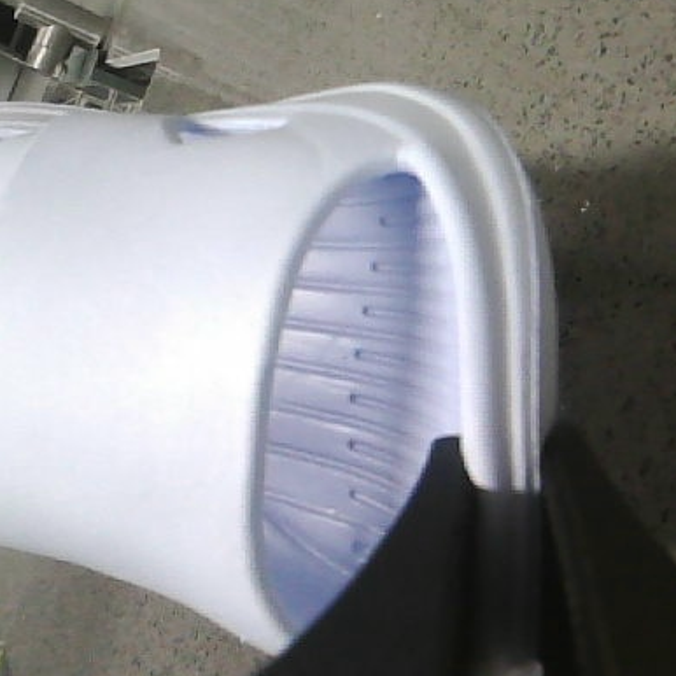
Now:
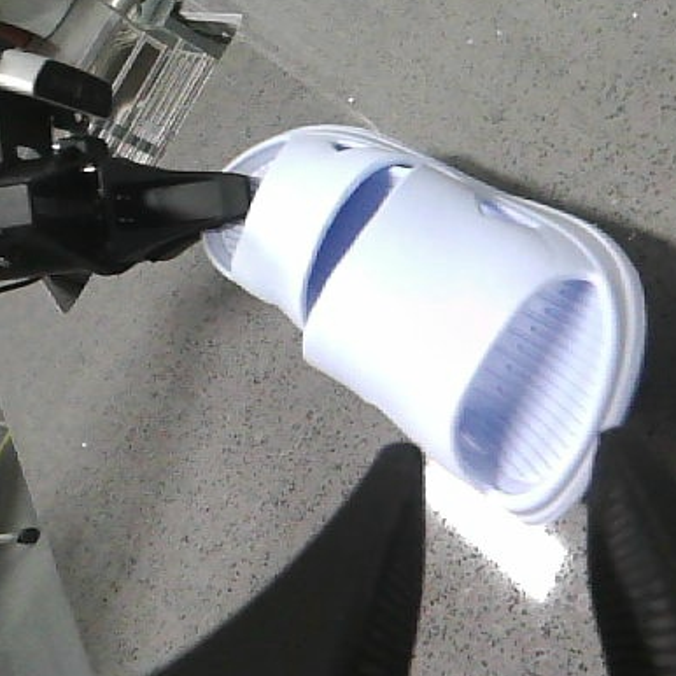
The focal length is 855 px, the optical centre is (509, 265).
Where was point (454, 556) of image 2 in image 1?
hidden
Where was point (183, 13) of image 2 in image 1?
[109, 61]
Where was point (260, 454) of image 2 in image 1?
hidden
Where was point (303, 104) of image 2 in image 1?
hidden
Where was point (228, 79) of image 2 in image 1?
hidden
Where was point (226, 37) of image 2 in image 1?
[150, 76]
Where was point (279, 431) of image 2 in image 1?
hidden
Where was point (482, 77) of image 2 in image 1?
[395, 53]
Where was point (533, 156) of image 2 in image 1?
hidden
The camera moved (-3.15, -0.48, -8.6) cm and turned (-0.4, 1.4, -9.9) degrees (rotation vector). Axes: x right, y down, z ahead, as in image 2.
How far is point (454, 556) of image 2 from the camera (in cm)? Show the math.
In image 1: hidden, so can't triangulate
Estimated depth ≈ 35.3 cm
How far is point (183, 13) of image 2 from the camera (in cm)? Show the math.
In image 1: (109, 61)
Lens distortion: small
Without the rotation = (109, 61) rotated by (0.4, -1.4, 9.9) degrees = (125, -16)
Disparity in x = 125 - 183 = -58 px
Pixels from centre = 125 - 509 = -384 px
Depth = (focal length · move right - pixels from centre · move ahead) / disparity = (855 · (-3.15) - (-384) · (-8.6)) / (-58) = (-2693.25 - 3302.4) / (-58) = -5995.65 / (-58) = 103.4 cm
